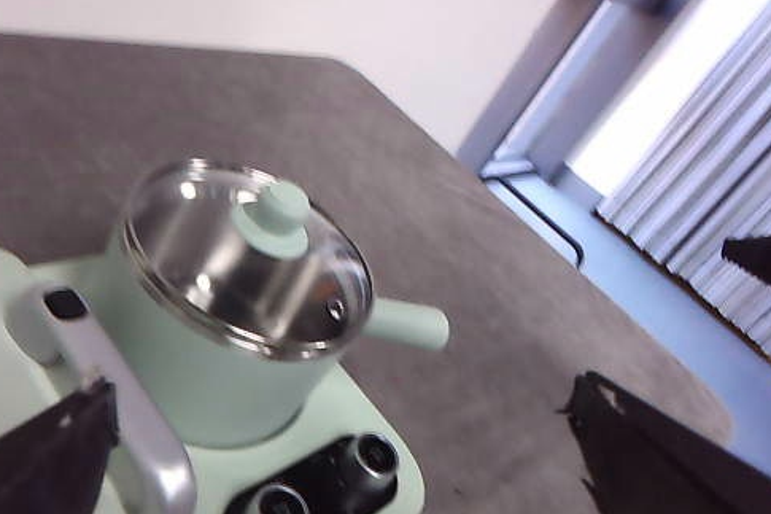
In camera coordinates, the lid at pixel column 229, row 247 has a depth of 40 cm.
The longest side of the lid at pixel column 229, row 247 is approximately 15 cm.
